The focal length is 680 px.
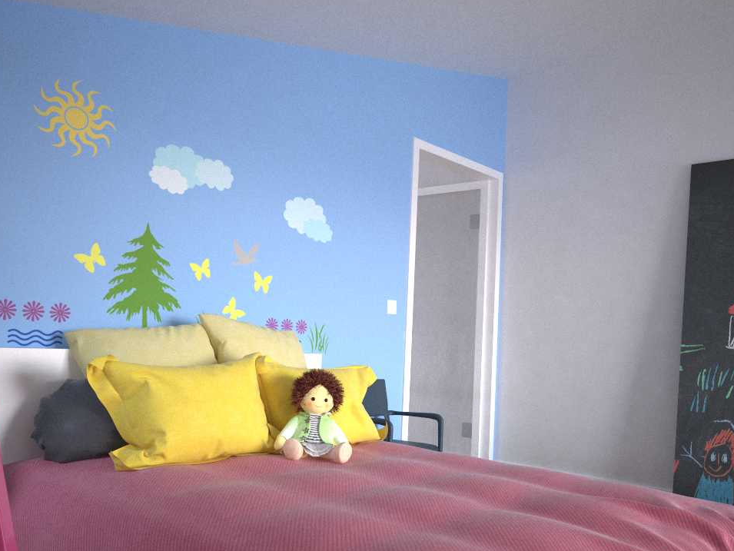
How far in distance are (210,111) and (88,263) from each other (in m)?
0.90

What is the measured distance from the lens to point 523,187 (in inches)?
191

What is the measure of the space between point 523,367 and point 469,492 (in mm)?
2884

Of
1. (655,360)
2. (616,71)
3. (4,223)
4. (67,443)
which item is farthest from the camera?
(616,71)

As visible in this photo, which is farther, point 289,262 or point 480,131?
point 480,131

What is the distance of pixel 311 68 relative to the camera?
3564 millimetres

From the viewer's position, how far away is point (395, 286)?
401cm

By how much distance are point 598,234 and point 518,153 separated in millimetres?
876

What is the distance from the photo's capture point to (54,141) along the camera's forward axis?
8.43 feet

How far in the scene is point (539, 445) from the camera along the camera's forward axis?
4550mm

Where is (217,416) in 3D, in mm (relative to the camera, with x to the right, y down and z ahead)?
(-490, 465, 2219)

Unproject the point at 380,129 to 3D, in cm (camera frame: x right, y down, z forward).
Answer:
(8, -83, 395)

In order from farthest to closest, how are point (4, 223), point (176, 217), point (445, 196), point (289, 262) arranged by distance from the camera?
point (445, 196) → point (289, 262) → point (176, 217) → point (4, 223)

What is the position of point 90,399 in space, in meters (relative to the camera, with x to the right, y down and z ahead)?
(-0.93, 0.41, 2.26)

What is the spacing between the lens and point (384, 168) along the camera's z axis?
13.0 feet

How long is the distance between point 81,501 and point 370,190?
8.00ft

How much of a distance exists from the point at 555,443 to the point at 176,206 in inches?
116

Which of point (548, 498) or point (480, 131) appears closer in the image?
point (548, 498)

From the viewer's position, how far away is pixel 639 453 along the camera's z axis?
4104 millimetres

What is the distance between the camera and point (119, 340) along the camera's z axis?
8.14 feet

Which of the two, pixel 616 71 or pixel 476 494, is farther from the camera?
pixel 616 71

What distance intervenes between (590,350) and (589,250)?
654 mm

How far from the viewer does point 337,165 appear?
368 cm
